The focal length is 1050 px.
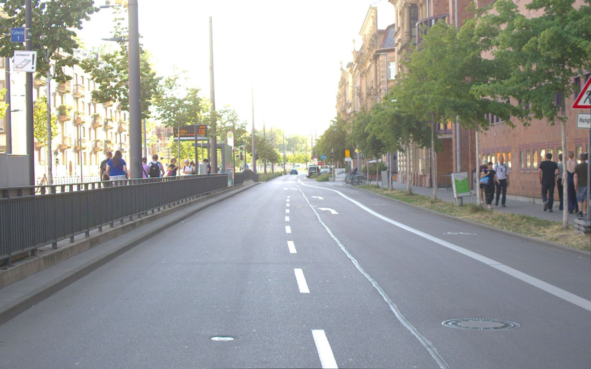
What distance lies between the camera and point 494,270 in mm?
16197

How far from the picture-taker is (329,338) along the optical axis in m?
9.69

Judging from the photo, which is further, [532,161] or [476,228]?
[532,161]

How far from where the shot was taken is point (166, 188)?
29.4m

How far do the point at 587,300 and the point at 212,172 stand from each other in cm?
3678

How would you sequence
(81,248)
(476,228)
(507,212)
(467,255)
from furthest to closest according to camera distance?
(507,212) → (476,228) → (467,255) → (81,248)

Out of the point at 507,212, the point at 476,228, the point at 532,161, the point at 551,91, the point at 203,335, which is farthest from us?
the point at 532,161

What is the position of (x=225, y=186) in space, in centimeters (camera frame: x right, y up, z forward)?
(-340, -29, 5303)

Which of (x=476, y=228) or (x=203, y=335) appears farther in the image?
(x=476, y=228)

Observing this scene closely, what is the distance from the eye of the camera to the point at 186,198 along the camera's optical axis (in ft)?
115

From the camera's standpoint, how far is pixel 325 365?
8376mm

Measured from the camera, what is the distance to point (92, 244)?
1751 centimetres

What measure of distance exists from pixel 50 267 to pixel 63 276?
0.53 metres

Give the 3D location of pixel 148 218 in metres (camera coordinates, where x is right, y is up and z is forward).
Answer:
(-3.53, -0.92, 25.65)

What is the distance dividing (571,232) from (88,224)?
35.1ft

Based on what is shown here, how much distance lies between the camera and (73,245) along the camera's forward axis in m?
16.7

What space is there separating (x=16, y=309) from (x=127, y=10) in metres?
21.3

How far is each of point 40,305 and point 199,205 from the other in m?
26.8

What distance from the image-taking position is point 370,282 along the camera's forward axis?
47.1ft

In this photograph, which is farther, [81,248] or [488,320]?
[81,248]

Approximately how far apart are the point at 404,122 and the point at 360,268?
36.4 meters

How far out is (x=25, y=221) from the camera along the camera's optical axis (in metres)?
13.5

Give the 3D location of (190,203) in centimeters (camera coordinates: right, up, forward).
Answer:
(-356, -77, 3666)
